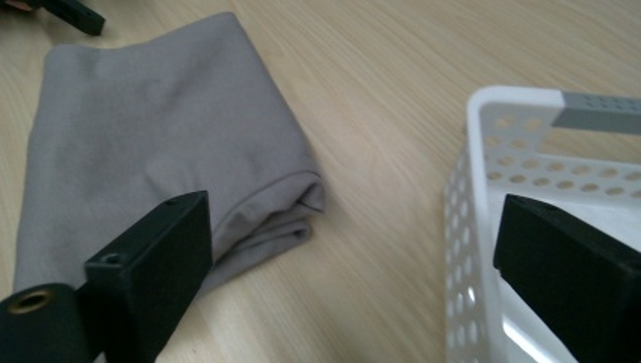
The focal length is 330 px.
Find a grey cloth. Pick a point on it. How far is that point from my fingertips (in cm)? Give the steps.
Where the fingertips would meet: pixel (345, 200), depth ≈ 11.2 cm
Grey cloth: pixel (165, 123), depth ≈ 22.1 cm
Ahead = object depth − fingertip depth = 22.1 − 11.2 = 10.9 cm
Right of the fingertips ≈ -11.3 cm
Down from the fingertips ≈ -4.6 cm
Straight-line distance = √(ahead² + right² + down²) = √(10.9² + (-11.3)² + (-4.6)²) = 16.4 cm
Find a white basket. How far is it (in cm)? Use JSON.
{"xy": [498, 331], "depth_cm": 10.8}
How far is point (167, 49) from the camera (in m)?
0.255
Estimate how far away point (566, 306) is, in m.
0.069
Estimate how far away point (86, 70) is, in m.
0.236
